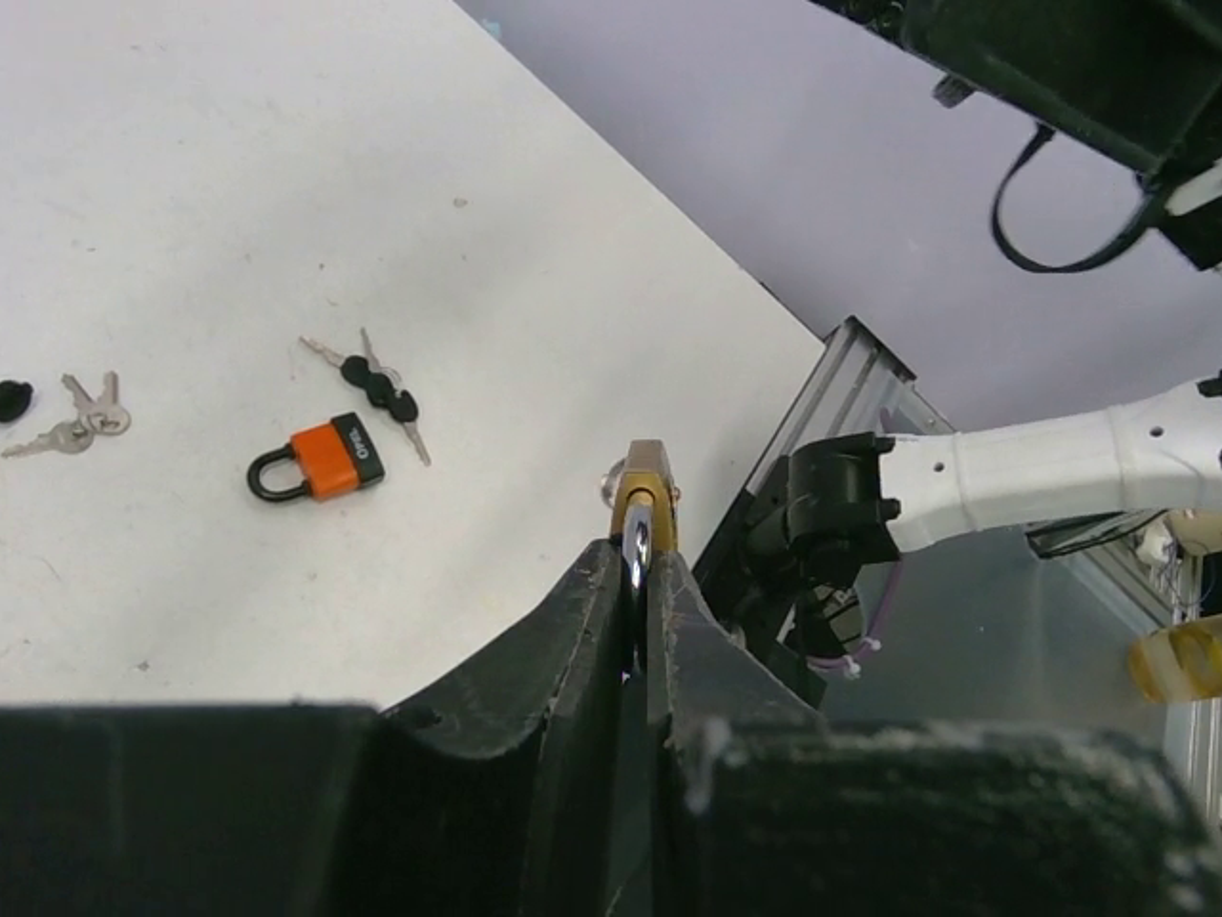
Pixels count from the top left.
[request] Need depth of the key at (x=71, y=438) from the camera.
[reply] 17.5 inches
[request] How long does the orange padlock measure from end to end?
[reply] 2.8 inches
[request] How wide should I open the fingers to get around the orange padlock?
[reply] 1.7 inches
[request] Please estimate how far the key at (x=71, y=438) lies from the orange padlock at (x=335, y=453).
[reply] 5.3 inches
